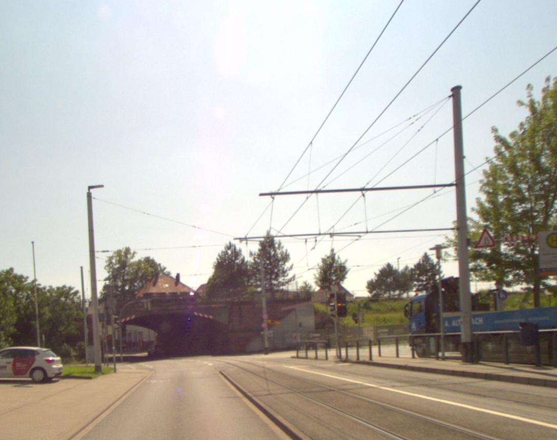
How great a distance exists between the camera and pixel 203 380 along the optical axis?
18.1m

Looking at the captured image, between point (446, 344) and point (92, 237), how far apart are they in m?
17.0

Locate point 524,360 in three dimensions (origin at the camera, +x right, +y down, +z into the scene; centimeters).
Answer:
(821, 489, 1721)

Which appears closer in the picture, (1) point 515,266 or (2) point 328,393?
(2) point 328,393

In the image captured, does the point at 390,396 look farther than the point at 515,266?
No

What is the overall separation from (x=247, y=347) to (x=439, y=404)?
1693 inches

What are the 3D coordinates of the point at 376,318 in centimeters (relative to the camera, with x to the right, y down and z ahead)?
(1204, 1271, 6192)

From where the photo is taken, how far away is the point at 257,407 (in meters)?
10.3

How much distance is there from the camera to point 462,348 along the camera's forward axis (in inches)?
689

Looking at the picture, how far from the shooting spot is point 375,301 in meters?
70.9

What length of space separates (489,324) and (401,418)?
1188 centimetres

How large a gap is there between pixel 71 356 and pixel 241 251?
27.0m

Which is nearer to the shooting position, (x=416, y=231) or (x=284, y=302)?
(x=416, y=231)

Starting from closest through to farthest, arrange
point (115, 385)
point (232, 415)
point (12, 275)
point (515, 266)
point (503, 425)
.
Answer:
point (503, 425)
point (232, 415)
point (115, 385)
point (515, 266)
point (12, 275)

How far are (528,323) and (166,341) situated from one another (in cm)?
5761

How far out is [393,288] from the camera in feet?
277

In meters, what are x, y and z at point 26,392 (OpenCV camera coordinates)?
(-8.62, 5.66, 14.01)

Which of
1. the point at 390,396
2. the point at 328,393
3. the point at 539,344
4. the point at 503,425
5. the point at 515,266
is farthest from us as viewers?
the point at 515,266

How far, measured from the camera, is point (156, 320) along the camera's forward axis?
62.1 meters

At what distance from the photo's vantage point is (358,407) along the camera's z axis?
933cm

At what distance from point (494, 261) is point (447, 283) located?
2.22 meters

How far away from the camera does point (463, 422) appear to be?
24.6 feet

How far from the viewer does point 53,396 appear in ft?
43.5
